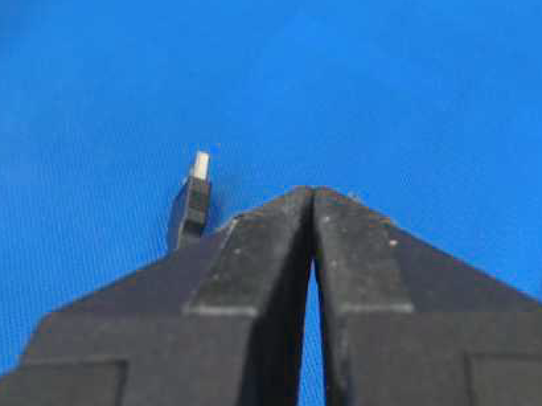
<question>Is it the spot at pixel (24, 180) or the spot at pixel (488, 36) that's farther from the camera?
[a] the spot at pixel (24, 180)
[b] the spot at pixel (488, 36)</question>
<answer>[b]</answer>
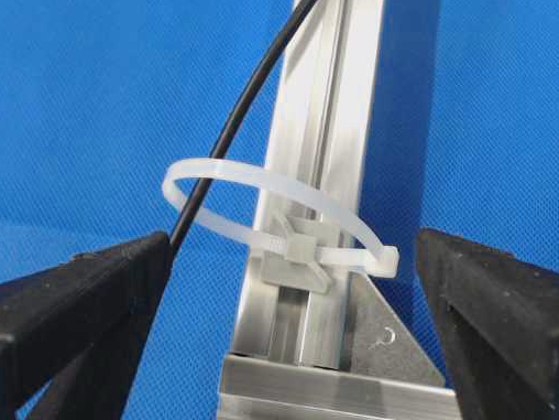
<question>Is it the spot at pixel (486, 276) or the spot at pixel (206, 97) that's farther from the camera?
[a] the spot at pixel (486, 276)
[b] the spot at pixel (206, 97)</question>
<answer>[b]</answer>
